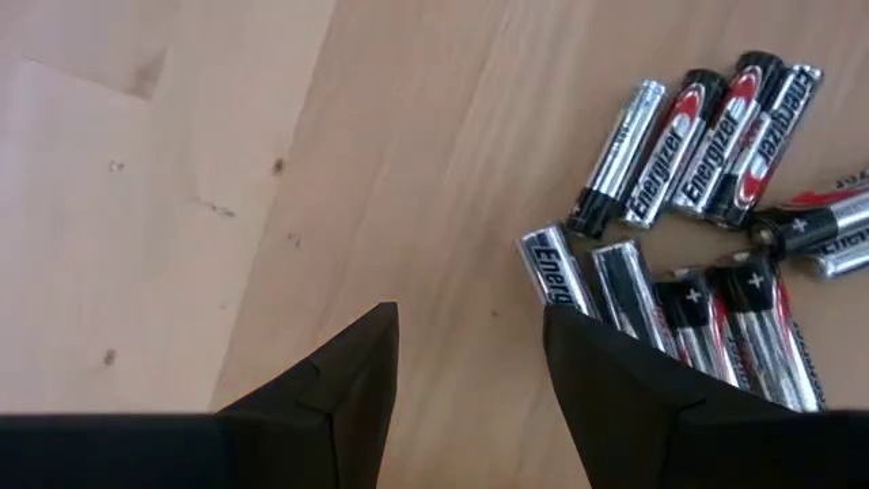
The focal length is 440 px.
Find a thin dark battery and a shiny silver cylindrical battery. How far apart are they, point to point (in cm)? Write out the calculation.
Thin dark battery: pixel (750, 170), depth ≈ 10.9 cm
Shiny silver cylindrical battery: pixel (619, 262), depth ≈ 11.1 cm
Gap in the image plane ≈ 4.0 cm
Depth gap = 11.1 - 10.9 = 0.2 cm
Total distance = √(gap in the image plane² + depth gap²) = √(4.0² + 0.2²) = 4.0 cm
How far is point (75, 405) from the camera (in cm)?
14.4
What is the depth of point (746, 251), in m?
0.116
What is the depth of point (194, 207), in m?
0.135
